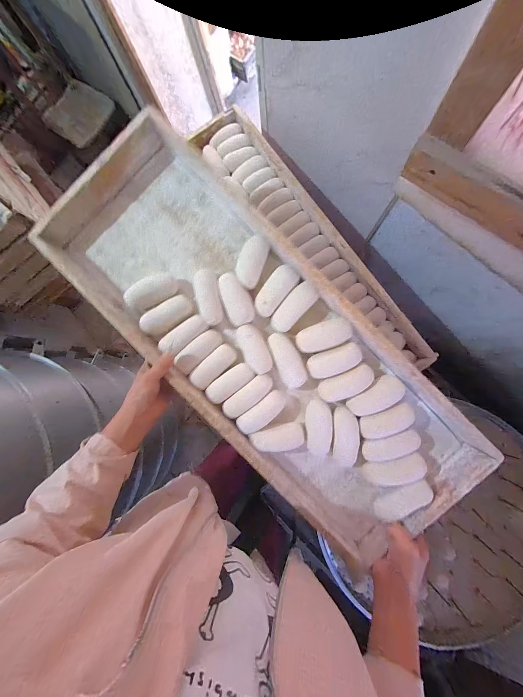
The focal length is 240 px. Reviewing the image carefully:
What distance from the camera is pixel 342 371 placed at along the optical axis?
40.6 centimetres

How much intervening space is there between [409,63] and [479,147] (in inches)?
8.02

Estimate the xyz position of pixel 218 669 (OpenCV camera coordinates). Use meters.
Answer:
(-0.033, 0.242, 0.178)

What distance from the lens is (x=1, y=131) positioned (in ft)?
3.62

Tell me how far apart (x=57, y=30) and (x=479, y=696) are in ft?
10.16

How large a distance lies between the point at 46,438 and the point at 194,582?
548 mm

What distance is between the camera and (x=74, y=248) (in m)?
0.44

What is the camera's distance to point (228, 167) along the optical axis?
2.062 feet

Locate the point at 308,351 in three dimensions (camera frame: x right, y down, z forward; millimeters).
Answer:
(82, 5, 416)

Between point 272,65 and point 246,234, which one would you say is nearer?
point 246,234

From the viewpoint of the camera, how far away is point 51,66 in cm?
109.1

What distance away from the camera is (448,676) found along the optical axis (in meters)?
0.91

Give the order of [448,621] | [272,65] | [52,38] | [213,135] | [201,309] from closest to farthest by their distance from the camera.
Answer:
[201,309], [272,65], [213,135], [448,621], [52,38]

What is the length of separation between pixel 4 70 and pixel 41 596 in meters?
1.87

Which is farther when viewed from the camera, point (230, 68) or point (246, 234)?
point (230, 68)

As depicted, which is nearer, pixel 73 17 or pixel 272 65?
pixel 272 65

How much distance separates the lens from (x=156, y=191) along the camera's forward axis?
0.44 meters

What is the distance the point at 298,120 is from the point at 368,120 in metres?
0.17

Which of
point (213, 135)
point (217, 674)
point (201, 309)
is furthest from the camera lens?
point (213, 135)

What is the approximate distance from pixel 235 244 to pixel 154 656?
0.48 metres

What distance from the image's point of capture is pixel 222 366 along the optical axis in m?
0.41

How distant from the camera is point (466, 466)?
38.8 centimetres

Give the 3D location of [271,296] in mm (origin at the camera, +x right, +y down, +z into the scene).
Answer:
(17, -88, 397)
